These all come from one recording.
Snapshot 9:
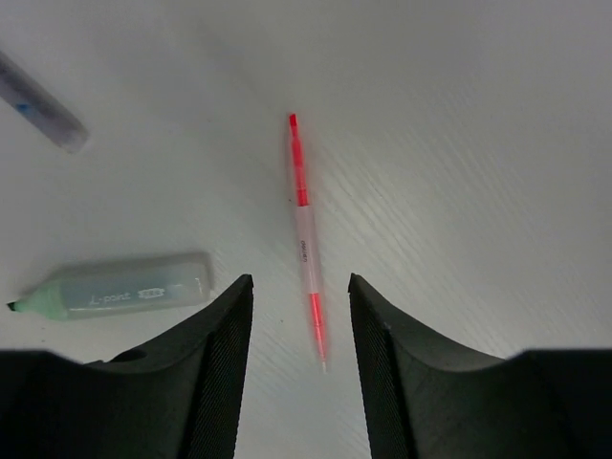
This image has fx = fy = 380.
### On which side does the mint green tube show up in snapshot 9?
left

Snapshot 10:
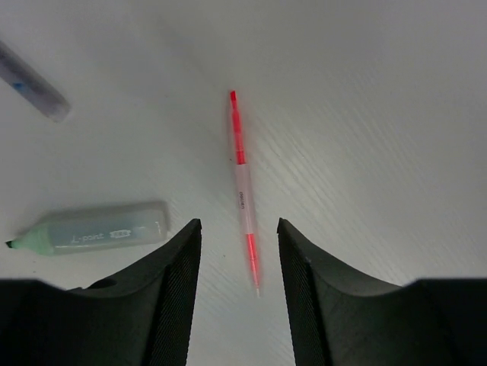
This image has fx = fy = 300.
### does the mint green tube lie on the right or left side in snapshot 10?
left

